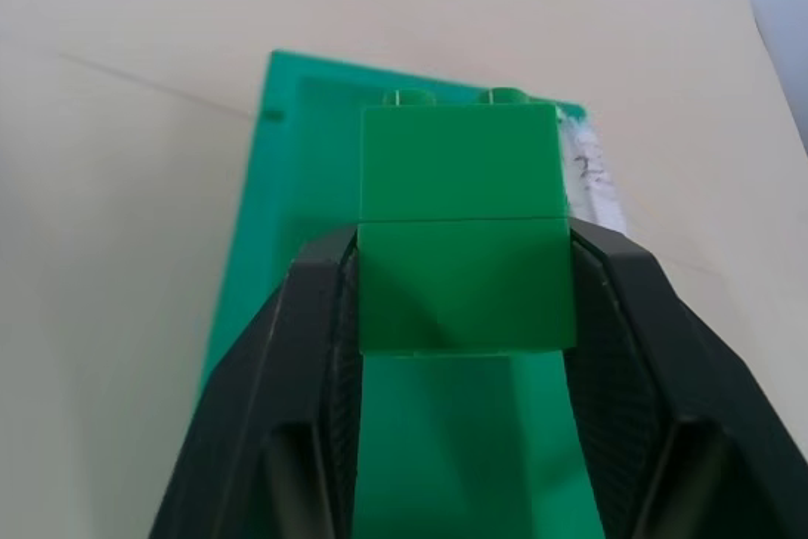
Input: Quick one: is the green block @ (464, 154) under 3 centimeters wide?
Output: yes
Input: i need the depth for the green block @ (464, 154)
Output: ~3.4 inches
